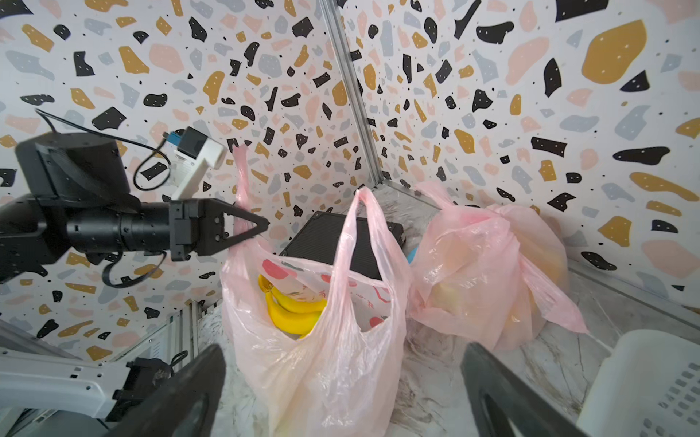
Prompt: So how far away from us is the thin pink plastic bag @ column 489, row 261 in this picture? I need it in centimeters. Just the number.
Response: 34.7

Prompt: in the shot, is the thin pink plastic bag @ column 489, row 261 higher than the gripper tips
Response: yes

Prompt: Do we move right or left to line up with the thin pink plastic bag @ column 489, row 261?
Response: right

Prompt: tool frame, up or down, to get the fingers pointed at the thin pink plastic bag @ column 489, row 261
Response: down

